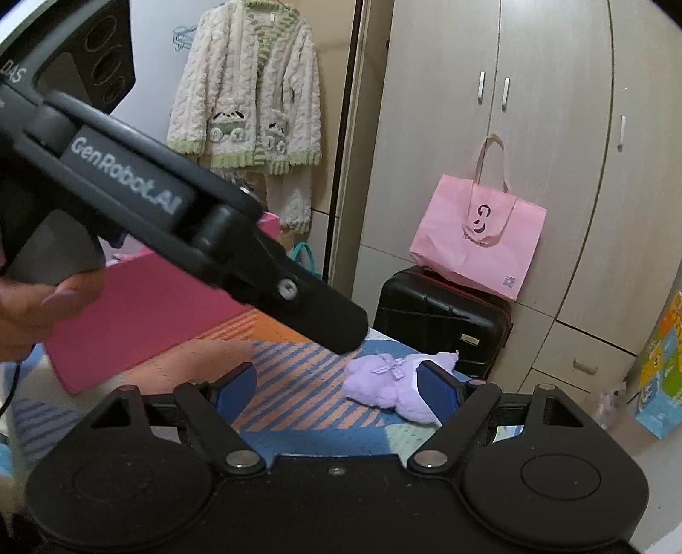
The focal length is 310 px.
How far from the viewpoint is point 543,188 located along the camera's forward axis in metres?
0.687

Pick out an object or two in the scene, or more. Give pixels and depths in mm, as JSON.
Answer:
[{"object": "beige wardrobe", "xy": [532, 127], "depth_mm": 643}, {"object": "fluffy cardigan", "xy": [247, 93], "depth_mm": 838}, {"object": "plush", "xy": [385, 385], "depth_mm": 254}]

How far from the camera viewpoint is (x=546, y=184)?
2.227ft

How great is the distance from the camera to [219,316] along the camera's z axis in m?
0.337

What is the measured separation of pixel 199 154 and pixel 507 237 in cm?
89.6

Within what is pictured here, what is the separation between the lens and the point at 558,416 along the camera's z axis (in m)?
0.068

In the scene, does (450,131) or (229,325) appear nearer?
(229,325)

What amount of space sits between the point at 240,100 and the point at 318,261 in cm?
74.3

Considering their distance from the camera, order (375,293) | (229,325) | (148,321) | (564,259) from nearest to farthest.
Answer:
(148,321)
(229,325)
(564,259)
(375,293)

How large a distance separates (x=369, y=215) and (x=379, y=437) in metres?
0.881

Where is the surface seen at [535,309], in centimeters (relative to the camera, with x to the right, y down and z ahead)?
(59.2, 4.2, 80.9)

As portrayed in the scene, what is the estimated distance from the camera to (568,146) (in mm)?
602

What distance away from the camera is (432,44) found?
693mm

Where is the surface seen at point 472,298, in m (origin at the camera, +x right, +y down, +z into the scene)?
(0.348, 0.009, 0.761)

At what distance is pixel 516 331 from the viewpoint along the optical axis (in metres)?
0.864

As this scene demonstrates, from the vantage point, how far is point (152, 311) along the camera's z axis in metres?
0.258

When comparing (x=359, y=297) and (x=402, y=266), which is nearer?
(x=402, y=266)

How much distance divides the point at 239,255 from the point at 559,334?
1.004m
